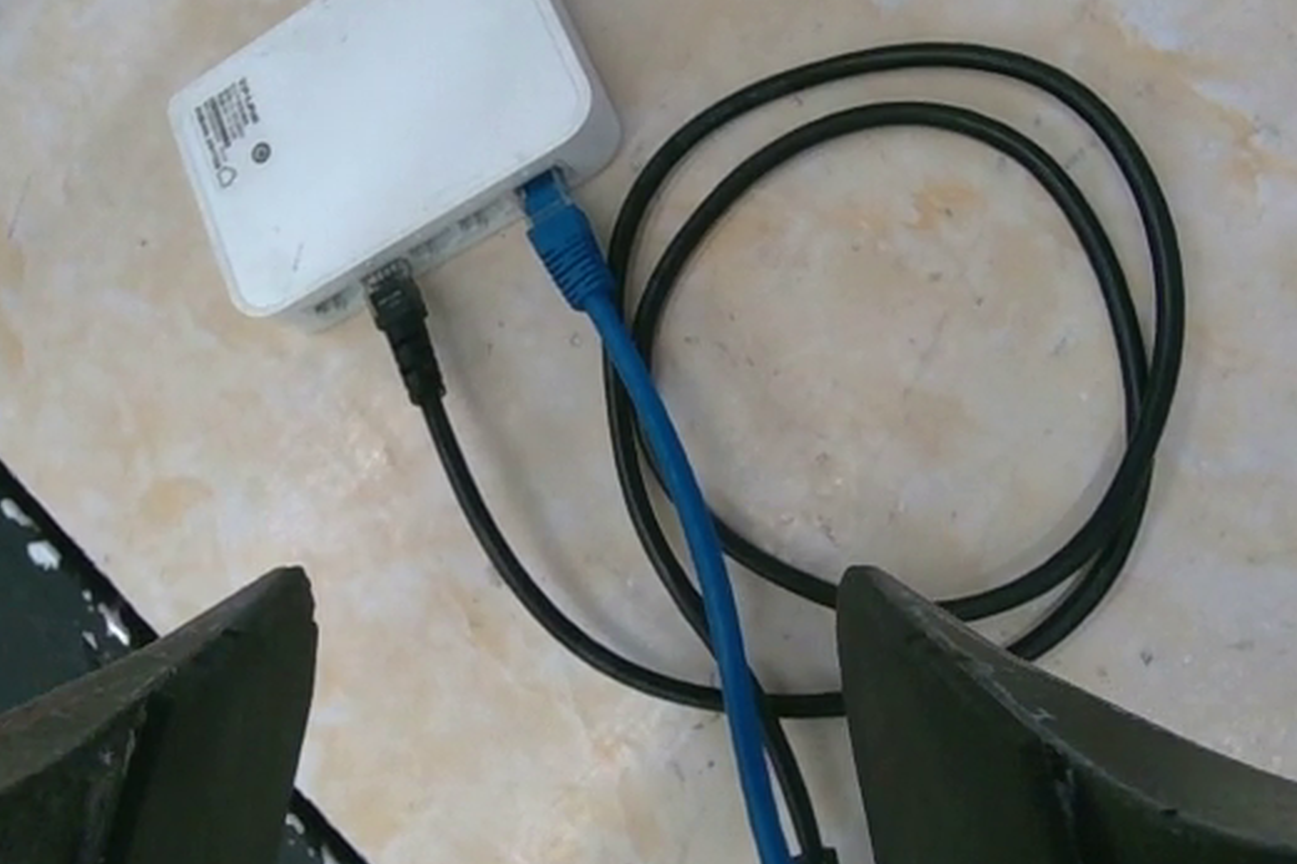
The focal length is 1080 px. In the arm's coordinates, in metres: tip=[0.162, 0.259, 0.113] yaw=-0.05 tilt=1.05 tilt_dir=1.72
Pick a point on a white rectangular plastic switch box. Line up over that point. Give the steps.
White rectangular plastic switch box: pixel (367, 130)
Where the gripper would land: (697, 589)
Error right in the image ~ -0.081 m
Error up in the image ~ 0.109 m
Image right, in the arm's axes = (cos(yaw), sin(yaw)) = (cos(-0.05), sin(-0.05)) = (0.999, -0.050)
Image up, in the arm's axes = (-sin(yaw), cos(yaw)) = (0.050, 0.999)
Move = error right * image right + error up * image up = -0.081 * (0.999, -0.050) + 0.109 * (0.050, 0.999) = (-0.075, 0.113) m
Goal = tip + move = (0.162, 0.259) + (-0.075, 0.113) = (0.087, 0.372) m
Length of the move = sqrt((-0.075)**2 + 0.113**2) = 0.136 m
Already lined up (within 0.02 m)? 0.136 >= 0.02, so no
